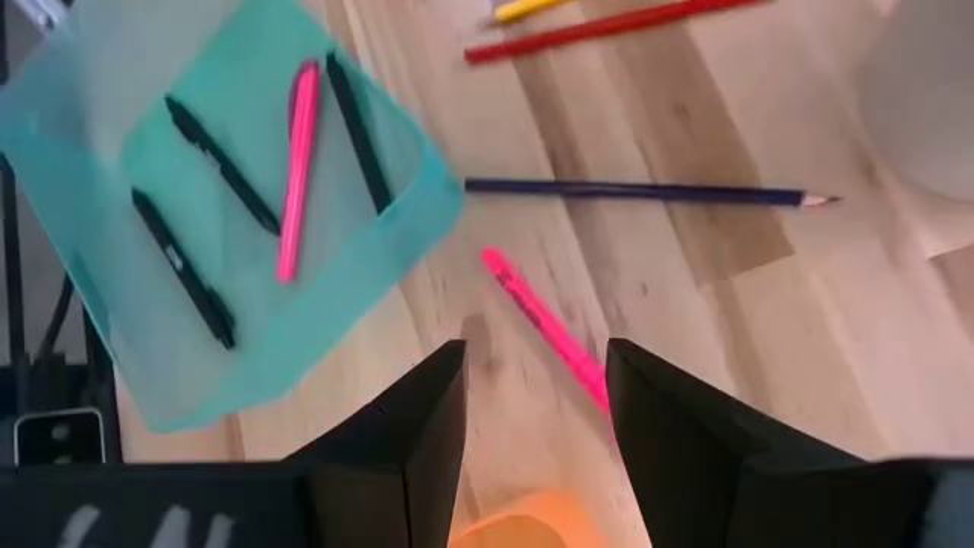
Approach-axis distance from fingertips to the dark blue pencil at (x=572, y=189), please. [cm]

15.4 cm.

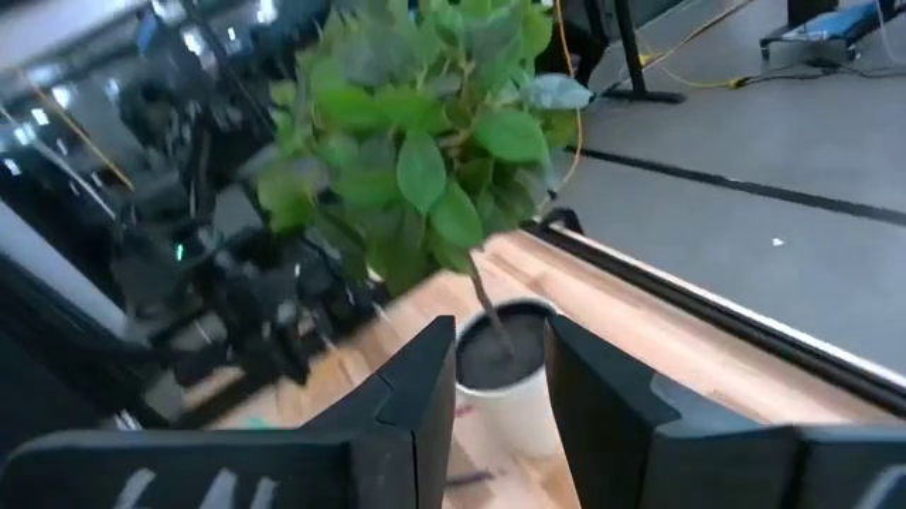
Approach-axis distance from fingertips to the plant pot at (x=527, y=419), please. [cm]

26.3 cm.

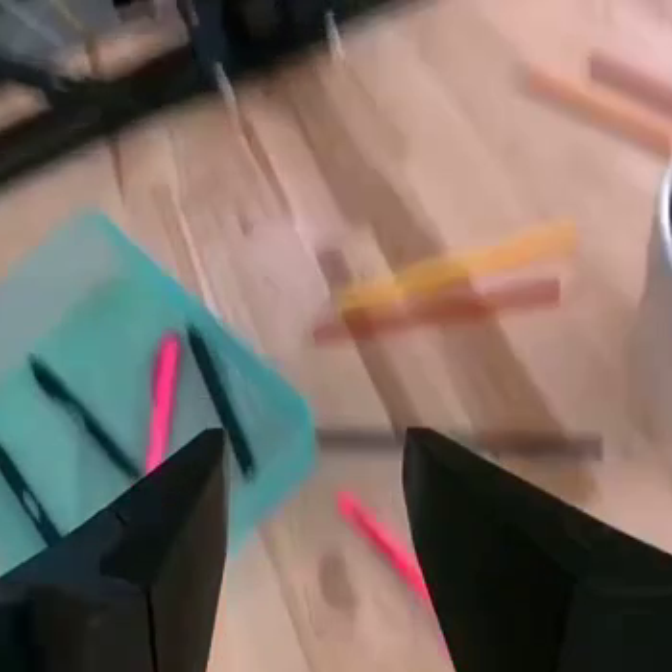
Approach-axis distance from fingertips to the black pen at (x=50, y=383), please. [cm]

33.3 cm.

